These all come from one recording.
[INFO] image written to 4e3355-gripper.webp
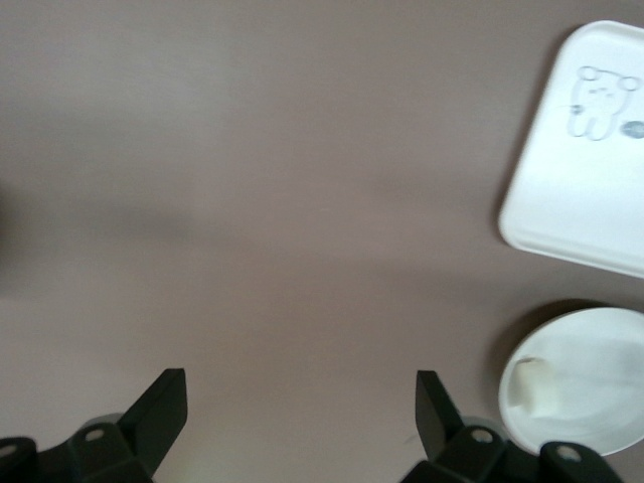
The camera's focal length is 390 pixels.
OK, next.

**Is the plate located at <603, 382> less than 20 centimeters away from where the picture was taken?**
No

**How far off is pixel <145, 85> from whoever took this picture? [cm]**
38.3 centimeters

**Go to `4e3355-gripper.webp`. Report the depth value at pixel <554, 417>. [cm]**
47.3 centimeters

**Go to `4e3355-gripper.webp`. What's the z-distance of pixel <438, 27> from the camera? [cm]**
36.7 centimeters

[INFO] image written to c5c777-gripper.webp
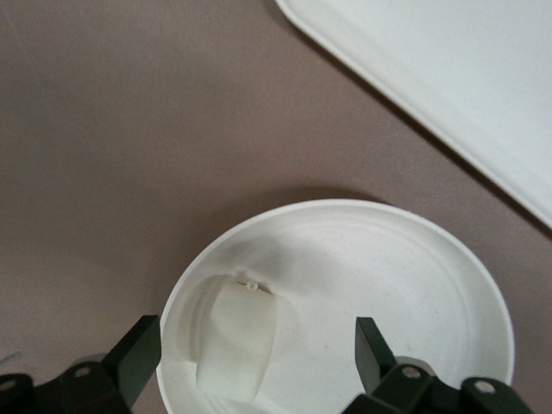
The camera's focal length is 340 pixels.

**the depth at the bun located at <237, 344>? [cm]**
17.3 centimeters

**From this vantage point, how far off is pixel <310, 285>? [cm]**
20.0 centimeters

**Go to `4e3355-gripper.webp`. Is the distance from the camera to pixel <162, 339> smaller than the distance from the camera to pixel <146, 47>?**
No

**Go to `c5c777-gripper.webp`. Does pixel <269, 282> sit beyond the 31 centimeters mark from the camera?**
No

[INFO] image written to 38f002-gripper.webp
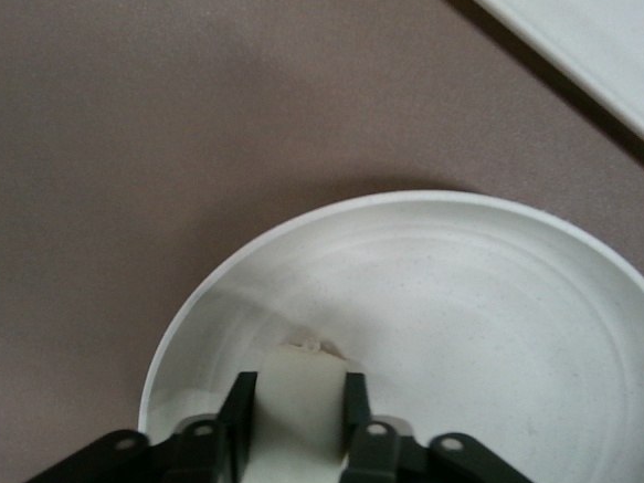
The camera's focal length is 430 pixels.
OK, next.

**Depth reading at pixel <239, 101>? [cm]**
15.1 centimeters

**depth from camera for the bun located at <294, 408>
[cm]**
13.5 centimeters

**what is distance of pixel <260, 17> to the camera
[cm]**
14.5 centimeters

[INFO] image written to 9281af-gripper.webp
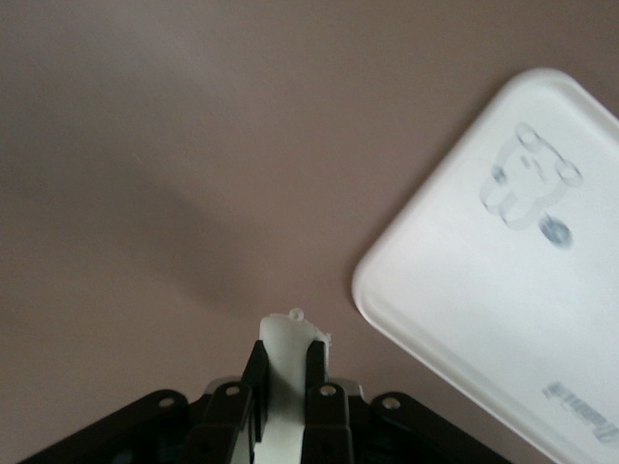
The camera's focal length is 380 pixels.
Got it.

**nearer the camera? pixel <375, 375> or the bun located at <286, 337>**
The bun located at <286, 337>

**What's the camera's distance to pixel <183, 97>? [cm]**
26.6 centimeters

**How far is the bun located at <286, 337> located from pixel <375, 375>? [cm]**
17.8 centimeters

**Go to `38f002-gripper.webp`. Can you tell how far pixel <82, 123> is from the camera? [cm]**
15.5 centimeters

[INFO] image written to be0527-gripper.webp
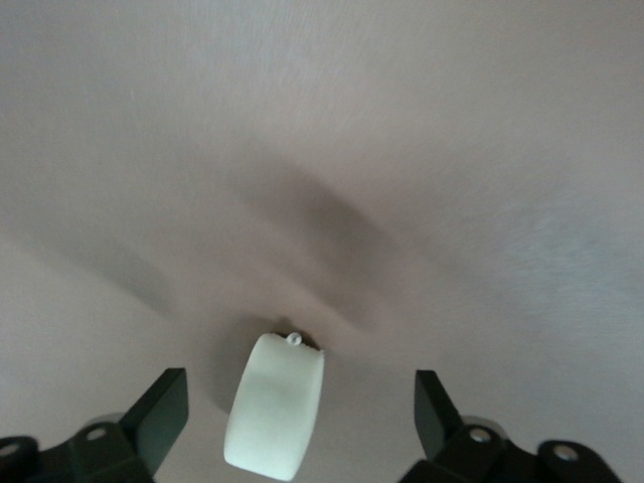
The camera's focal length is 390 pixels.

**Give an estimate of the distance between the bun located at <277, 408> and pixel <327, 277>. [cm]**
5.9 centimeters

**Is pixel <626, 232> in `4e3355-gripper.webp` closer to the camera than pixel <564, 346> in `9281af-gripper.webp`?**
No

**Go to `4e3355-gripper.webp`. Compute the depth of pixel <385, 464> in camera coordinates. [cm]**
50.4 centimeters

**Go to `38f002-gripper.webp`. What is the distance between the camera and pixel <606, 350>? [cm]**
15.6 centimeters

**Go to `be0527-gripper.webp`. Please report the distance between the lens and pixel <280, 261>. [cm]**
17.7 centimeters

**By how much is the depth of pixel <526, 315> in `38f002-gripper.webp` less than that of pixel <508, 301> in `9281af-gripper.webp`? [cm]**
13.8 centimeters

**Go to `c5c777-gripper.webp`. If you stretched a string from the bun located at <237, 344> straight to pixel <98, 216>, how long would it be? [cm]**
11.1 centimeters

